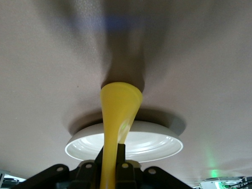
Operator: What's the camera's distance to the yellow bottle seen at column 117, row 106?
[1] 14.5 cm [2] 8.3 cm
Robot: [1] 14.5 cm
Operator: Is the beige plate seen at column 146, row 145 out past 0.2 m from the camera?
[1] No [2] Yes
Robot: [2] Yes
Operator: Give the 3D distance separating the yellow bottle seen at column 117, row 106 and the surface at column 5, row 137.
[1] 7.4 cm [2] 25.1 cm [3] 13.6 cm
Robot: [2] 25.1 cm
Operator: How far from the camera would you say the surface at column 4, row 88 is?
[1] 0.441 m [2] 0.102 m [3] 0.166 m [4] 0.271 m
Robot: [3] 0.166 m
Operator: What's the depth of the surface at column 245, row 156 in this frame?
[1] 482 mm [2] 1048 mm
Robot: [1] 482 mm
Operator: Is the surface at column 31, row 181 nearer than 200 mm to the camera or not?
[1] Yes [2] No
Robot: [1] Yes
